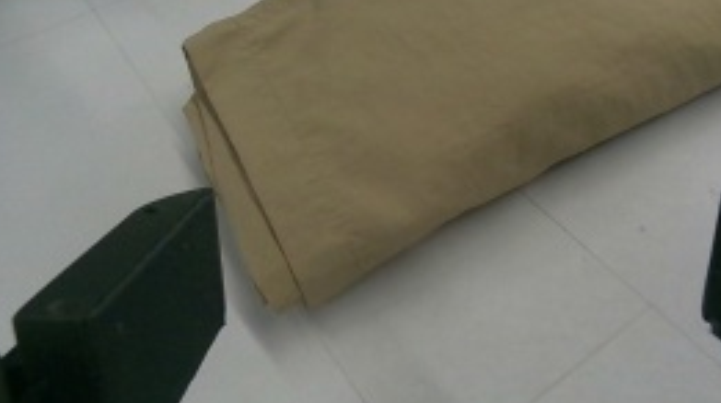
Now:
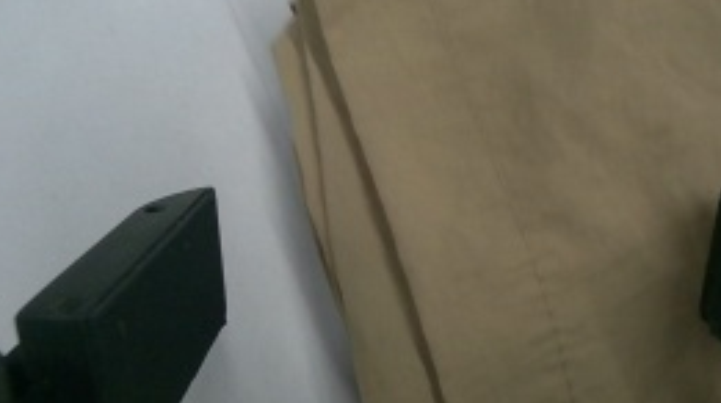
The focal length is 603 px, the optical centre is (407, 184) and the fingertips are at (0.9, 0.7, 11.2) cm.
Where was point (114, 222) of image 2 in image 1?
[114, 223]
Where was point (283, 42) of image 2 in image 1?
[187, 103]
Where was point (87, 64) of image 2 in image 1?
[78, 156]
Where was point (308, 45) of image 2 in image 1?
[198, 96]
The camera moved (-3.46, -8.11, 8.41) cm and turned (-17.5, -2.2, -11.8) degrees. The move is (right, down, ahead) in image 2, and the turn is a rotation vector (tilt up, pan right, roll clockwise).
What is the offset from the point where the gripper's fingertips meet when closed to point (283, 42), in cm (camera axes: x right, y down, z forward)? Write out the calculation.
Match in image 1: (187, 103)
Lens distortion: small
Without the rotation = (187, 103) rotated by (17.5, 2.2, 11.8) degrees = (234, -143)
Parallax in y = -143 - 42 = -185 px
Pixels from centre = -143 - 184 = -327 px
Depth = (focal length · move down - pixels from centre · move ahead) / parallax = (603 · (-8.11) - (-327) · 8.41) / (-185) = (-4890.33 - (-2750.07)) / (-185) = -2140.26 / (-185) = 11.6 cm
Right of the camera = (x - centre x) · depth / focal length = (283 - 407) · 11.6 / 603 = -2.4 cm
Down from the camera = (y - centre y) · depth / focal length = (42 - 184) · 11.6 / 603 = -2.7 cm
From the fingertips = (right, down, depth) - fingertips = (-2.4, -2.7, 11.6) - (0.9, 0.7, 11.2) = (-3.3, -3.4, 0.4) cm
Is that point where the fingertips would close? no
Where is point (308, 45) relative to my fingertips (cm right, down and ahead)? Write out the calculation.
Match in image 1: (198, 96)
Lens distortion: small
Without the rotation = (198, 96) rotated by (17.5, 2.2, 11.8) degrees = (247, -149)
Parallax in y = -149 - 45 = -194 px
Pixels from centre = -149 - 184 = -333 px
Depth = (focal length · move down - pixels from centre · move ahead) / parallax = (603 · (-8.11) - (-333) · 8.41) / (-194) = (-4890.33 - (-2800.53)) / (-194) = -2089.8 / (-194) = 10.8 cm
Right of the camera = (x - centre x) · depth / focal length = (308 - 407) · 10.8 / 603 = -1.8 cm
Down from the camera = (y - centre y) · depth / focal length = (45 - 184) · 10.8 / 603 = -2.5 cm
From the fingertips = (right, down, depth) - fingertips = (-1.8, -2.5, 10.8) - (0.9, 0.7, 11.2) = (-2.7, -3.2, -0.4) cm
Is that point where the fingertips would close? no
